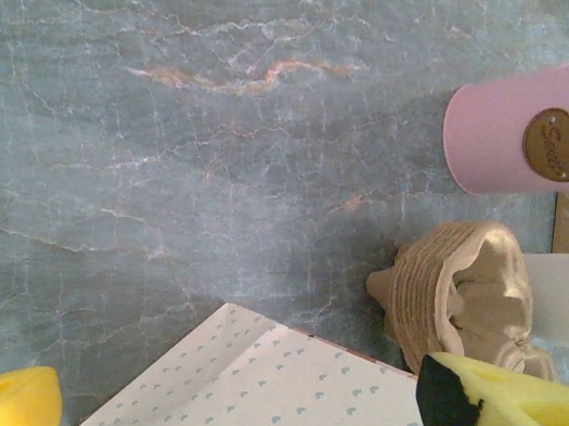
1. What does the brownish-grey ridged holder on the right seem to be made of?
It seems to be made of moulded paper pulp, like an egg carton.
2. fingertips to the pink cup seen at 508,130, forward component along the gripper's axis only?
about 26.6cm
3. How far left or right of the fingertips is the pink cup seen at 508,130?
21.4cm right
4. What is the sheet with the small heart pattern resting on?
The heart-patterned sheet is resting on the grey-blue marbled surface.
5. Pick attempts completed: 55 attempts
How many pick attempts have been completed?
55 attempts
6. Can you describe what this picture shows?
A grey-blue marbled surface holds a pink container with a round brown label, a piece of egg carton and a pale heart-patterned item, with yellow gripper tips at the bottom edge.
